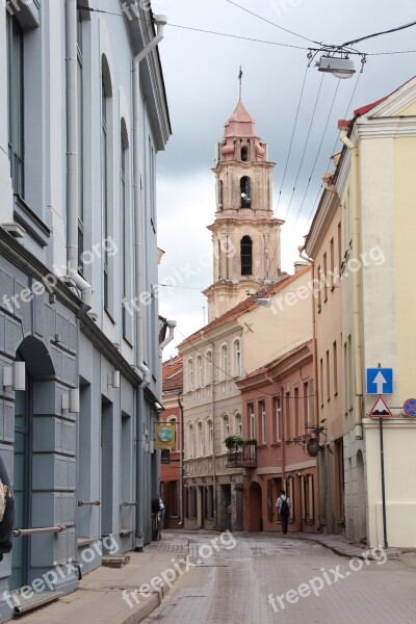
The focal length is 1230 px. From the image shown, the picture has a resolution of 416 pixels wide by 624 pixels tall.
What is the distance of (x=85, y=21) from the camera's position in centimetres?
1872

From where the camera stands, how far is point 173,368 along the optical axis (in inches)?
2963

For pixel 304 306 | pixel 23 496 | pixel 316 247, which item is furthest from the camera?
pixel 304 306

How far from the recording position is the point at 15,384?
11.4 meters

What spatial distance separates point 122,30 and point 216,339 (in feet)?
118

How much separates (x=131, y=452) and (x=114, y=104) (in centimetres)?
713

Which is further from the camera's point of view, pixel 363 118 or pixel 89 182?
pixel 363 118

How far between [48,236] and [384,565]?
33.2 feet

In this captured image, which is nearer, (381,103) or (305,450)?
(381,103)

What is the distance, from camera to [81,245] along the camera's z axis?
18.0 metres

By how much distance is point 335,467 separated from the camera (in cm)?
3612

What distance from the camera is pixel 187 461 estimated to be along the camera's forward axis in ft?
209

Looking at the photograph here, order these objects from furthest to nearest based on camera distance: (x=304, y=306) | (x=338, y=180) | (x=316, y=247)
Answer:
1. (x=304, y=306)
2. (x=316, y=247)
3. (x=338, y=180)

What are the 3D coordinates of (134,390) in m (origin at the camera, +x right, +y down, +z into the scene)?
(-1.53, 1.64, 25.83)

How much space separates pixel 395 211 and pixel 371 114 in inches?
85.1

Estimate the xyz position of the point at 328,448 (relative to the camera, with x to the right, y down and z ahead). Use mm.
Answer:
(3651, 4156, 37500)

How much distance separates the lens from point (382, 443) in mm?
25656

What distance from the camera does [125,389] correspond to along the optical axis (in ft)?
77.9

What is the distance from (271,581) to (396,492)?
842cm

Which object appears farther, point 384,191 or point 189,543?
point 189,543

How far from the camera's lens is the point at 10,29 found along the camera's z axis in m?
13.1

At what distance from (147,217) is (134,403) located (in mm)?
6432

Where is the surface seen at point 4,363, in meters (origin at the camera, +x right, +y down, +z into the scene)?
(-1.87, 0.47, 11.35)
